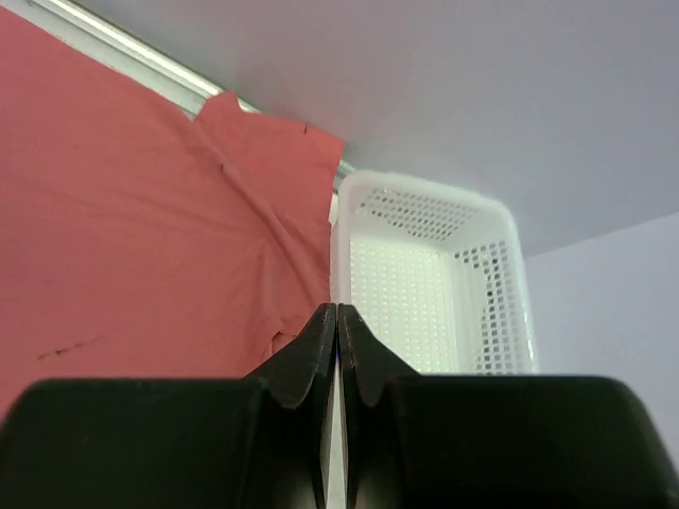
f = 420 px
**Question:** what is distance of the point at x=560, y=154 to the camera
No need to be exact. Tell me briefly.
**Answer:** Depth: 46 centimetres.

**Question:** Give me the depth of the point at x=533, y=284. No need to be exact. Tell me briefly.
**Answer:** It's roughly 63 centimetres from the lens.

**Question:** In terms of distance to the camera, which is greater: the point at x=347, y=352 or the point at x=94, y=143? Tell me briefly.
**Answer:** My answer is the point at x=94, y=143.

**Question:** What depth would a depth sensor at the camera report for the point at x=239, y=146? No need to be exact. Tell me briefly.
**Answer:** Looks like 48 centimetres.

